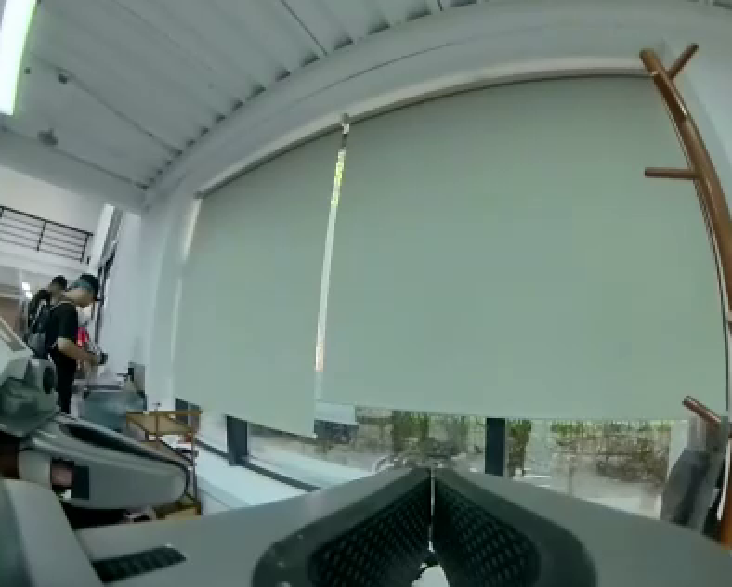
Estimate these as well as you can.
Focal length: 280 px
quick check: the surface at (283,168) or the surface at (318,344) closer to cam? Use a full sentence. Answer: Depth-wise, of the surface at (283,168) and the surface at (318,344), the nearer is the surface at (318,344).
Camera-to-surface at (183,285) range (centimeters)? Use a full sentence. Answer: The camera sees the surface at (183,285) at a depth of 244 centimeters.
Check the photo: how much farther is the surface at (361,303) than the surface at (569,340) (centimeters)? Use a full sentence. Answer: Along the optical axis, the surface at (361,303) is offset behind the surface at (569,340) by 51 centimeters.
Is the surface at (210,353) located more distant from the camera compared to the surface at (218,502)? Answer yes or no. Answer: yes
